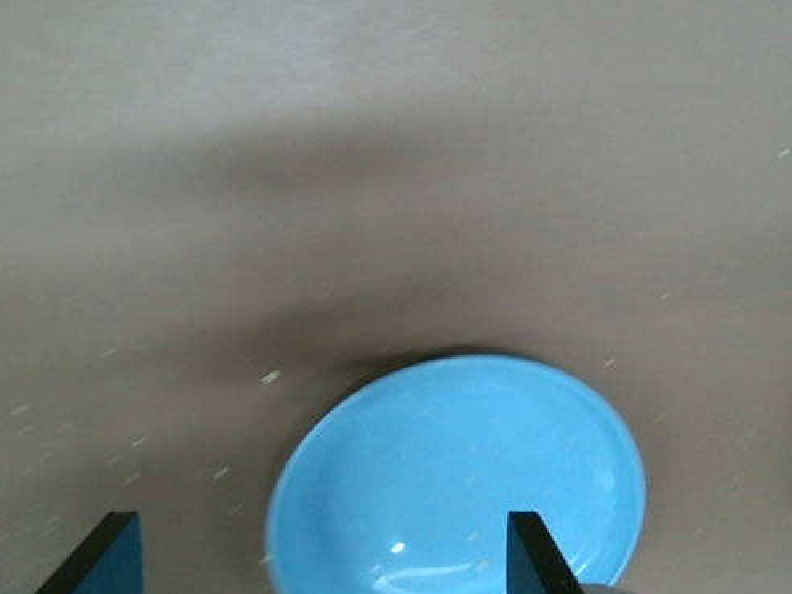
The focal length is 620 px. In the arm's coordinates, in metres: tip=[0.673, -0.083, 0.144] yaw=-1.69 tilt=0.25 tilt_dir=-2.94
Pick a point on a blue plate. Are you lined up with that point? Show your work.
Blue plate: pixel (394, 500)
Where the gripper would land: (318, 317)
Offset right in the picture ≈ 0.037 m
Offset up in the picture ≈ -0.104 m
Picture right, in the arm's axes = (cos(yaw), sin(yaw)) = (cos(-1.69), sin(-1.69)) = (-0.119, -0.993)
Picture up, in the arm's axes = (-sin(yaw), cos(yaw)) = (0.993, -0.119)
Move = offset right × picture right + offset up × picture up = 0.037 × (-0.119, -0.993) + (-0.104) × (0.993, -0.119) = (-0.108, -0.024) m
Target = tip + move = (0.673, -0.083) + (-0.108, -0.024) = (0.565, -0.107) m
Distance to move = √((-0.108)² + (-0.024)²) = 0.111 m
Lined up (within 0.02 m)? 0.111 ≥ 0.02, so no
